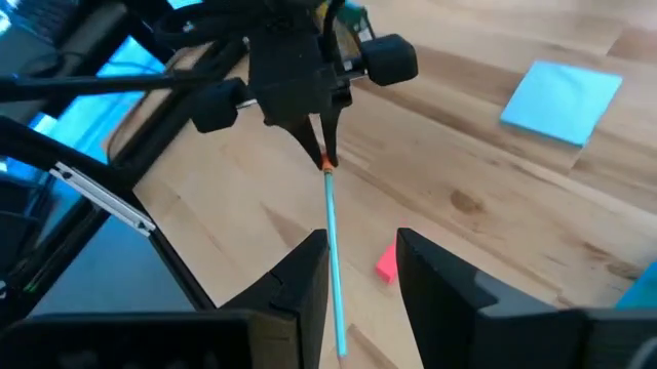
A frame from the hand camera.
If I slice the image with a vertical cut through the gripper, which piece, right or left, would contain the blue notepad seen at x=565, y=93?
right
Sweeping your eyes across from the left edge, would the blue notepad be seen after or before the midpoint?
after
